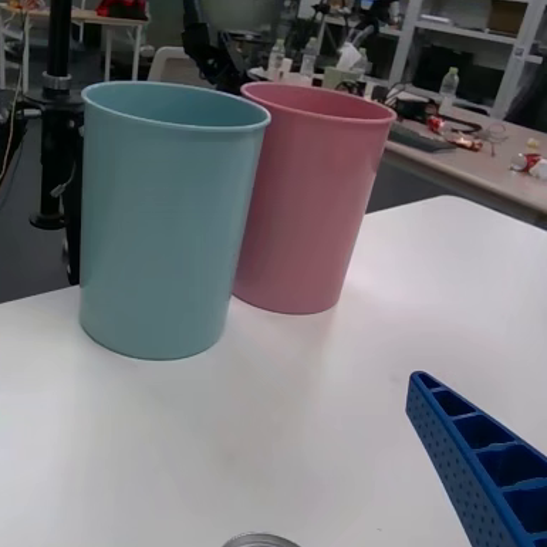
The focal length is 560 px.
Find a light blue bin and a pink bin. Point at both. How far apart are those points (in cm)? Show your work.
Light blue bin: pixel (166, 196), depth ≈ 43.9 cm
Pink bin: pixel (316, 174), depth ≈ 54.4 cm
Difference in the image plane ≈ 14.2 cm
Depth difference = 54.4 − 43.9 = 10.5 cm
Straight-line distance = √(difference in the image plane² + depth difference²) = √(14.2² + 10.5²) = 17.7 cm
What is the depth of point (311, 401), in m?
0.494
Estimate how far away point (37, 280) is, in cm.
227.1
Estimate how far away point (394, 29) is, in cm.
725.8
